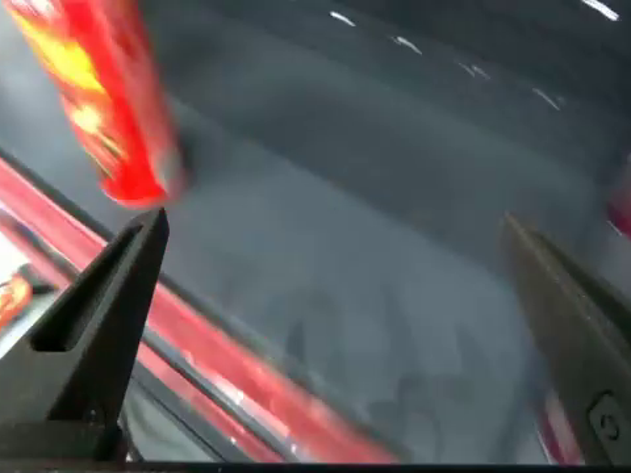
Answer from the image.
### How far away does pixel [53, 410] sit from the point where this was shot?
~2.5 in

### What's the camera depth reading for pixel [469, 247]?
~13.1 in

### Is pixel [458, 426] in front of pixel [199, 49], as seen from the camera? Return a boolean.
true

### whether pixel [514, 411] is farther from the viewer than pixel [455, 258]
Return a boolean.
false

